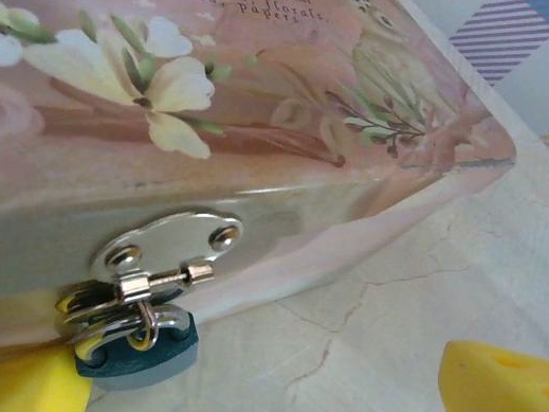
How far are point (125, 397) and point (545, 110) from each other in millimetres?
580

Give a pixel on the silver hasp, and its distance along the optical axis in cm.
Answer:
[166,254], 6.7 cm

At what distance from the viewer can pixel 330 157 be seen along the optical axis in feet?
0.251

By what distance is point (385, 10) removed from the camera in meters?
0.134

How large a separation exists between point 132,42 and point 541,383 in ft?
0.291

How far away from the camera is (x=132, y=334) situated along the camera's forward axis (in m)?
0.082

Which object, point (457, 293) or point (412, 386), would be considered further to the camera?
point (457, 293)

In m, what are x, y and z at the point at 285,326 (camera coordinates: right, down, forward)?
(0.004, 0.044, 0.152)

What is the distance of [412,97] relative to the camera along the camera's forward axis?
0.107m

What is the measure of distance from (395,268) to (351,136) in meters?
0.137

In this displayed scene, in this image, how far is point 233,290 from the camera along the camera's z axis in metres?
0.112

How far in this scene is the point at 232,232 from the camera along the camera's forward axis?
2.73 inches

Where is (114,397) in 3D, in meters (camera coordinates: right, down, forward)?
(-0.043, 0.052, 0.109)

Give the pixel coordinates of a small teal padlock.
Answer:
(140, 350)

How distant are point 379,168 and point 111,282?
2.10 inches

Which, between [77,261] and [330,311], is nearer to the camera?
[77,261]

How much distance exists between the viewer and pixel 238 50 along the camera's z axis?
82 mm

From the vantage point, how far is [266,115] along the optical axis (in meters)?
0.075

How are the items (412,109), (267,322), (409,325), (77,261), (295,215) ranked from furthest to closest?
(409,325) → (267,322) → (412,109) → (295,215) → (77,261)
